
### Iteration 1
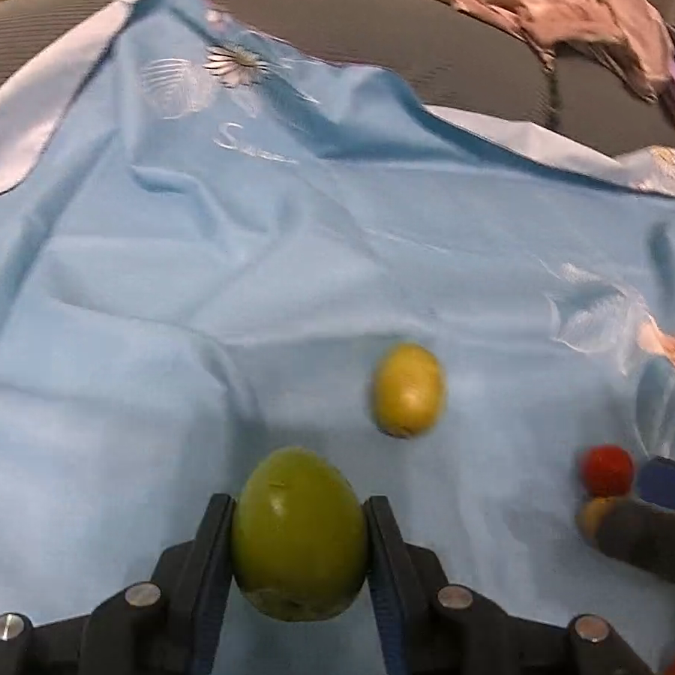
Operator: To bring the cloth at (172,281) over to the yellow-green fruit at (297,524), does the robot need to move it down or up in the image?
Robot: Down
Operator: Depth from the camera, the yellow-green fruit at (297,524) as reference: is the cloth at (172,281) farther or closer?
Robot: Farther
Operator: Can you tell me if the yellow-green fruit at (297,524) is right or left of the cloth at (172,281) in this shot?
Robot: Right

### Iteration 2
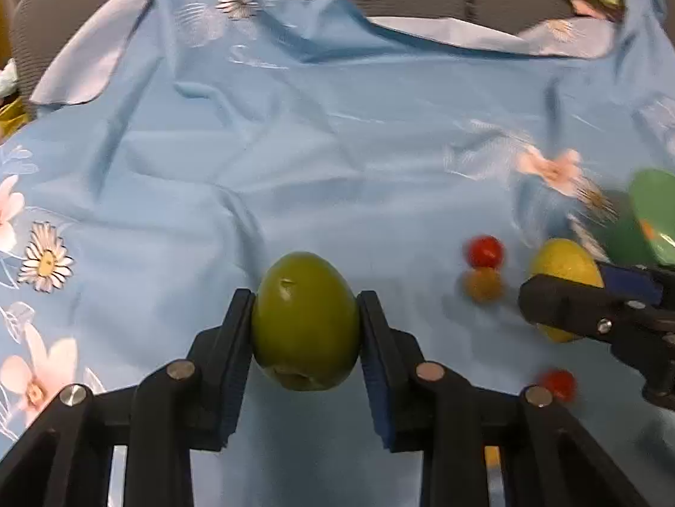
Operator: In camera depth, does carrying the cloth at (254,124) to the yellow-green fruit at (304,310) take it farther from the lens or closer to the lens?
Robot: Closer
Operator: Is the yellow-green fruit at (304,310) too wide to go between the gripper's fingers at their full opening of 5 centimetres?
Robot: No
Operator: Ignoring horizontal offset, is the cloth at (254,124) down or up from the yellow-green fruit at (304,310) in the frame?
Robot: Up
